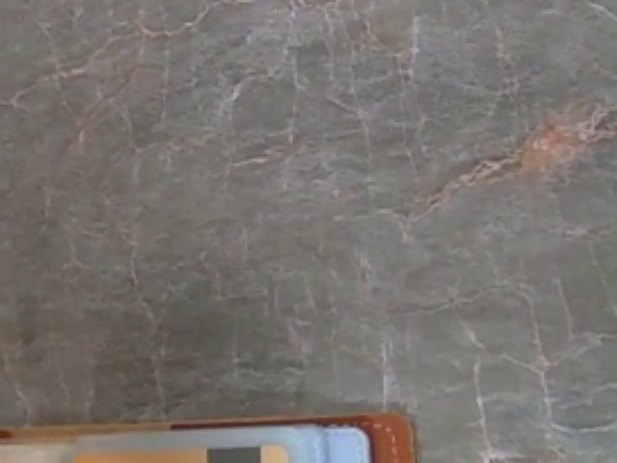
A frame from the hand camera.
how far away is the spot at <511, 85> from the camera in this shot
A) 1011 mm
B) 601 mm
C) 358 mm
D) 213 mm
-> D
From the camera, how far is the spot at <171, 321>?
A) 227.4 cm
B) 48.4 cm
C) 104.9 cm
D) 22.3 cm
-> D
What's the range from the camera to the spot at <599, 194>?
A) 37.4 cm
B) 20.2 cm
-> B
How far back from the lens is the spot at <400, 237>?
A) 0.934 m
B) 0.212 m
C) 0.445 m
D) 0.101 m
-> B
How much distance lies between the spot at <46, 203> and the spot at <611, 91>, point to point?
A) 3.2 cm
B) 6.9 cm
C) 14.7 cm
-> C
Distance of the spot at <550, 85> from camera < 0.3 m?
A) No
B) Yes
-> B
